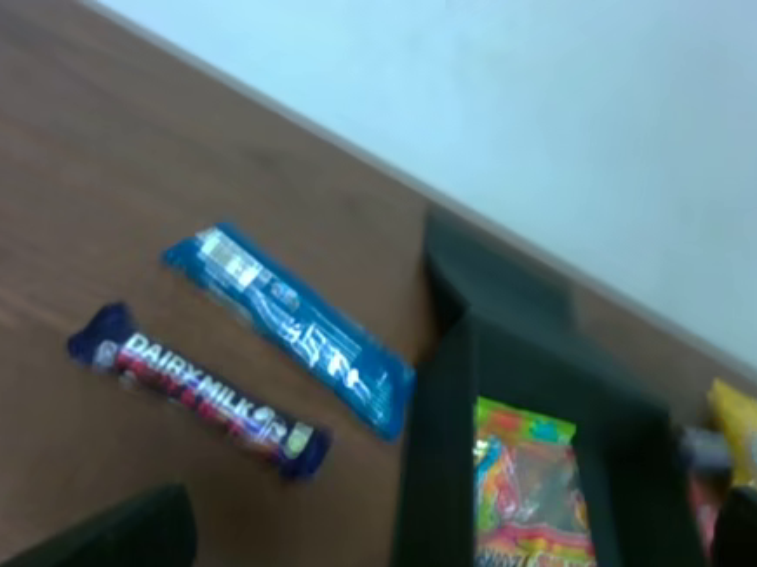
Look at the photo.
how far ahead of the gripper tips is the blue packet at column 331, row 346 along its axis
0.246 m
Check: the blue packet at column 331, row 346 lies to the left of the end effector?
yes
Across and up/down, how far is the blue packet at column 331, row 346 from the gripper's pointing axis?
left by 0.075 m, down by 0.106 m
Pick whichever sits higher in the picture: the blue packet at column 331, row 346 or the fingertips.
the blue packet at column 331, row 346
